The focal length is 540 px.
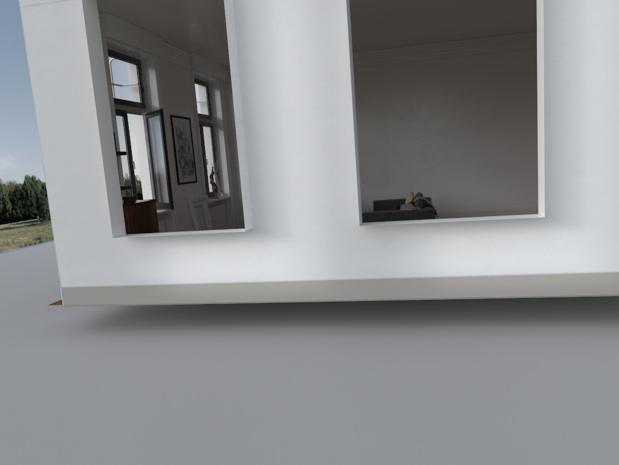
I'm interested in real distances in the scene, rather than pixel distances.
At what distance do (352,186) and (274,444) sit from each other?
3024mm

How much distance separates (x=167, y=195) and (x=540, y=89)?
641cm

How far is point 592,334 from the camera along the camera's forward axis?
221 inches

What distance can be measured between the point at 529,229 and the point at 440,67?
7427mm

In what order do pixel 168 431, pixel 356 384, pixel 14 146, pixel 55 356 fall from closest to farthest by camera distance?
pixel 168 431 < pixel 356 384 < pixel 55 356 < pixel 14 146

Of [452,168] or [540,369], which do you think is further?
[452,168]

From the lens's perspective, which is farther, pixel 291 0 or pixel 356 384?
pixel 291 0

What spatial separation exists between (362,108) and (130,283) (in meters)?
7.68

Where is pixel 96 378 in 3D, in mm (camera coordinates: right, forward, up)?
(-2146, 5399, -1353)

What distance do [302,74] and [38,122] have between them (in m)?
3.34

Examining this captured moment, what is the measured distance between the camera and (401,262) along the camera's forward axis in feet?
19.6

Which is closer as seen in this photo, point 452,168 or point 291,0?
point 291,0

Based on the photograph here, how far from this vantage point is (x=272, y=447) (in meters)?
3.84

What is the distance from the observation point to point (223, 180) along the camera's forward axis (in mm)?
13170

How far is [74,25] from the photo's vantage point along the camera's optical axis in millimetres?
6280

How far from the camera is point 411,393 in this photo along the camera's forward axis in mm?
4534

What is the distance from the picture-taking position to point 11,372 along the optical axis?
5753mm

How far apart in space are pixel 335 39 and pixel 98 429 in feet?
14.5

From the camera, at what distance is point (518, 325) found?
19.9ft

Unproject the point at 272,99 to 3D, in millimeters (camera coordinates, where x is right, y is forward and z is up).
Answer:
(-407, 5965, 1607)

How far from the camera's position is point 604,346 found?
17.2 feet

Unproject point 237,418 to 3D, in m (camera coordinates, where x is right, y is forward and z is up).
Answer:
(-0.58, 4.33, -1.40)

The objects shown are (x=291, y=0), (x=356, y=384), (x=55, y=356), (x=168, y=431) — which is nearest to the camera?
(x=168, y=431)
